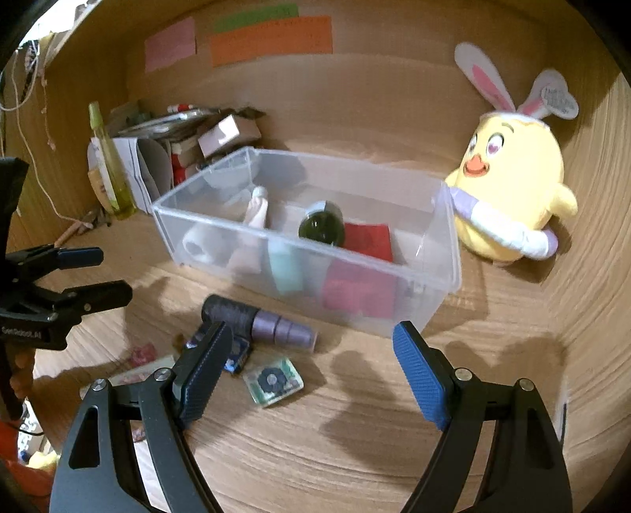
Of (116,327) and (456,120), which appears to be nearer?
(116,327)

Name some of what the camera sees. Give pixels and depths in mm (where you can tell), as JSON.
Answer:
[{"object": "dark purple bottle", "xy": [256, 322], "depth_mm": 167}, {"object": "teal tube", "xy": [285, 268], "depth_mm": 172}, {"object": "clear plastic bin", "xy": [442, 245]}, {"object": "blue packet", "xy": [237, 355], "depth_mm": 163}, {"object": "green square packet", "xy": [273, 381], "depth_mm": 144}]

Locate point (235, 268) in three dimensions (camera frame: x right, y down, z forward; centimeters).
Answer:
(-6.4, 0.5, 20.3)

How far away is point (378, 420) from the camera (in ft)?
0.433

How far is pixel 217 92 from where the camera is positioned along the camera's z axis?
1.049ft

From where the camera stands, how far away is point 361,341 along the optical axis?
0.179m

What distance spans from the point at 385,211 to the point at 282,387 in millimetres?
224

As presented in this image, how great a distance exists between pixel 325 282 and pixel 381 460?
0.127 m

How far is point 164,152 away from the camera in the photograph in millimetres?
290

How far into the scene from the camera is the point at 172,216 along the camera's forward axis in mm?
183

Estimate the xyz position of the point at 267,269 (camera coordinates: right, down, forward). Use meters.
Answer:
(-0.032, 0.005, 0.183)

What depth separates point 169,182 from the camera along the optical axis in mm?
323

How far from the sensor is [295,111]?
318 mm

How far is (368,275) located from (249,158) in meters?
0.246

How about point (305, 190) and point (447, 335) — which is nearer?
point (447, 335)

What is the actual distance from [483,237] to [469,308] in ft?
0.232

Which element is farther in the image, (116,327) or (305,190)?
(305,190)

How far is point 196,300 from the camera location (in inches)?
8.24
